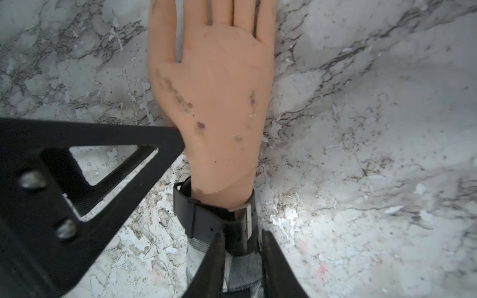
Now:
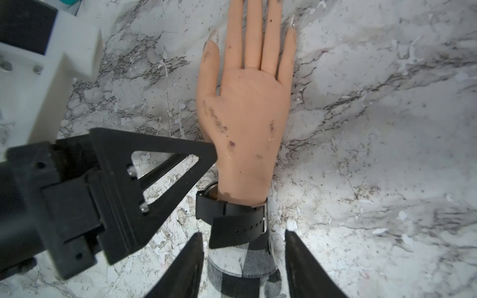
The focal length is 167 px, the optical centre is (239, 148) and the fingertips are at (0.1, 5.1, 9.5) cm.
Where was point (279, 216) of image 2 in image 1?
[275, 205]
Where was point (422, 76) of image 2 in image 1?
[446, 9]
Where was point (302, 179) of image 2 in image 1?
[299, 159]
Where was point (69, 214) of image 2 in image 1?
out of view
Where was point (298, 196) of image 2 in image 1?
[296, 180]
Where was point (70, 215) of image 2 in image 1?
out of view
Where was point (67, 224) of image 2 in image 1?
out of view
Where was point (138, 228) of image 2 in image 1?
[53, 267]
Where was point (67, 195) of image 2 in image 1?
out of view
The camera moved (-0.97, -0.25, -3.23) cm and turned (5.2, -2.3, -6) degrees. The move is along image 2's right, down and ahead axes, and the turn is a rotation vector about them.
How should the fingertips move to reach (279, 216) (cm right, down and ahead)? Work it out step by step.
Same point in image 1: (275, 205)
Lens distortion: small, but non-square pixels can throw off triangulation
Estimated depth ≈ 17.2 cm
Right of the camera ≈ 4.1 cm
Down from the camera ≈ 6.5 cm
Offset = (right, down, depth) - fingertips = (4.1, 6.5, 17.2) - (0.1, 5.1, 9.5) = (4.0, 1.4, 7.7) cm
Between the fingers? no
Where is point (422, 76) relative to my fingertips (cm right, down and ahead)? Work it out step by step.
Same point in image 1: (446, 9)
Lens distortion: small
Without the rotation = (446, 9) rotated by (-5.2, 2.3, 6) degrees = (462, 48)
Parallax in x = 462 - 422 = 40 px
Pixels from centre = 462 - 239 = 223 px
Depth = (focal length × move right - pixels from centre × move ahead) / parallax = (167 × (-0.97) - 223 × (-3.23)) / 40 = (-161.99 - (-720.29)) / 40 = 558.3 / 40 = 14.0 cm
Right of the camera ≈ 15.4 cm
Down from the camera ≈ -5.6 cm
Offset = (right, down, depth) - fingertips = (15.4, -5.6, 14.0) - (0.1, 5.1, 9.5) = (15.3, -10.7, 4.5) cm
Between the fingers? no
